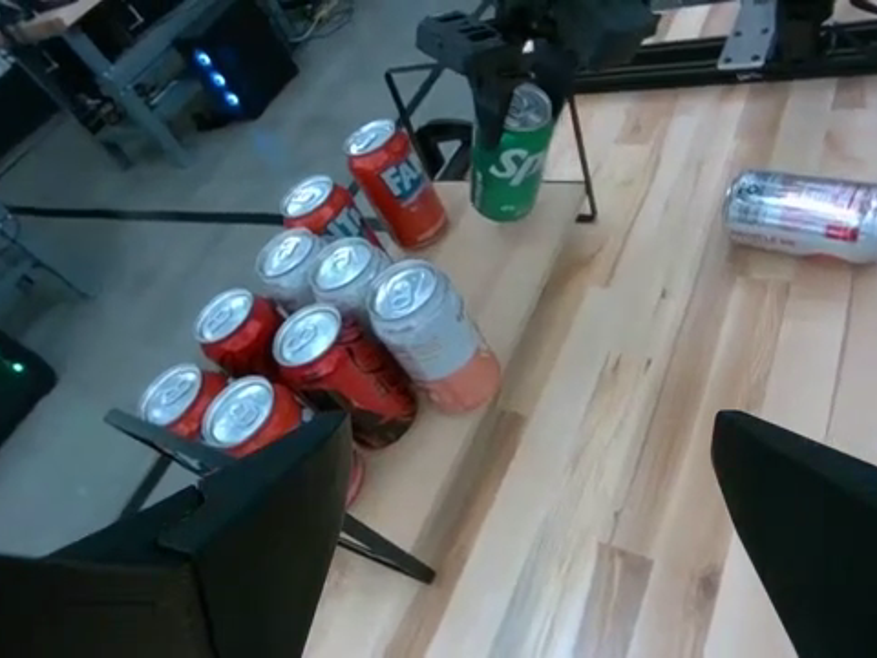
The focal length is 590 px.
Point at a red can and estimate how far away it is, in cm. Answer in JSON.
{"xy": [393, 181], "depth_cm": 56.2}
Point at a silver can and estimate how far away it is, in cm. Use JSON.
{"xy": [804, 216], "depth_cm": 47.5}
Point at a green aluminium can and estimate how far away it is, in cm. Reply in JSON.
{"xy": [507, 165], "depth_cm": 49.8}
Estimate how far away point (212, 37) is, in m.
2.851
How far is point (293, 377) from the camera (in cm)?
40.9
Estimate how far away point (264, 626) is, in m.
0.073
